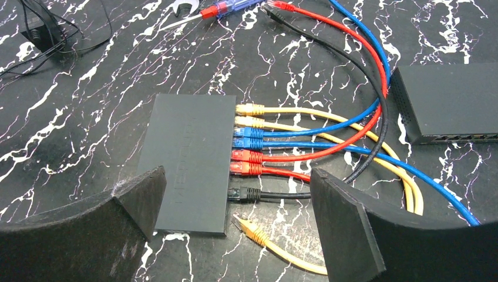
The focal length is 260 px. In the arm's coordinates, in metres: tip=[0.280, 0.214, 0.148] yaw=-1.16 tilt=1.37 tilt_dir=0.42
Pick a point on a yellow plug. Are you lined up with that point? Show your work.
Yellow plug: at (246, 108)
Going straight down, the gripper lands at: (248, 218)
Gap right in the image: about 0.000 m
Gap up in the image: about 0.127 m
Image right, in the arm's axes = (cos(yaw), sin(yaw)) = (cos(-1.16), sin(-1.16)) = (0.399, -0.917)
Image up, in the arm's axes = (-sin(yaw), cos(yaw)) = (0.917, 0.399)
Move = gap right * image right + gap up * image up = 0.000 * (0.399, -0.917) + 0.127 * (0.917, 0.399) = (0.116, 0.051) m
Target = tip + move = (0.280, 0.214) + (0.116, 0.051) = (0.396, 0.265) m
Length of the move = sqrt(0.116^2 + 0.051^2) = 0.127 m
Lined up (within 0.02 m)? 0.127 >= 0.02, so no
